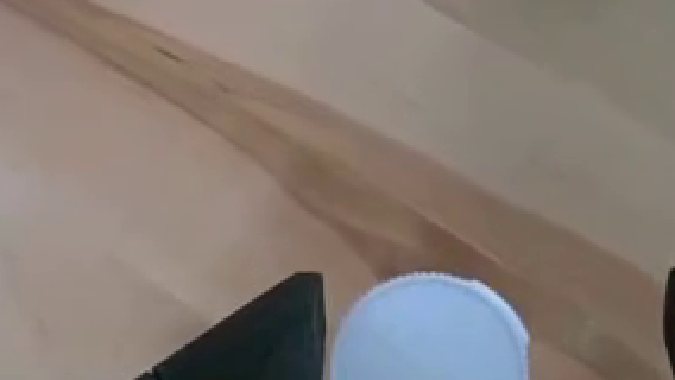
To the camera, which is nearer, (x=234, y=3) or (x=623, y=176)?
(x=623, y=176)

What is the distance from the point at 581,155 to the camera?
6.45 inches

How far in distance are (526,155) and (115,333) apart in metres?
0.10

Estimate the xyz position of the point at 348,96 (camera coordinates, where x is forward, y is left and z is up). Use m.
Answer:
(0.178, -0.003, 0.021)

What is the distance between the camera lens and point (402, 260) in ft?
0.54

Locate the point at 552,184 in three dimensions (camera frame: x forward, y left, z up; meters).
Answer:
(0.163, -0.047, 0.001)

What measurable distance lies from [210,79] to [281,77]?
0.02 meters

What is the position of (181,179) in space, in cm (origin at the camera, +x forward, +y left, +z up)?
(17.9, 3.4, 0.2)

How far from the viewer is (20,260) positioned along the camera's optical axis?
180mm

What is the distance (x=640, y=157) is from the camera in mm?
161

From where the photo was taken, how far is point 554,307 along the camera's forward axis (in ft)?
0.51

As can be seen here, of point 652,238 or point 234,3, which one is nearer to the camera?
point 652,238

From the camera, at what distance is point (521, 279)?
15.9cm

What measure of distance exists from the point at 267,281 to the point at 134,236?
3.2cm

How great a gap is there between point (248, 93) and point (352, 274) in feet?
0.16

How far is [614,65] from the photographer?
16.8cm

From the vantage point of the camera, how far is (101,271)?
176 mm

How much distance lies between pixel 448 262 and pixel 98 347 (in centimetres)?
7.6

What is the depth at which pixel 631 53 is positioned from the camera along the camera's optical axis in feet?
0.55

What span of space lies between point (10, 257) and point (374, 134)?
3.33 inches
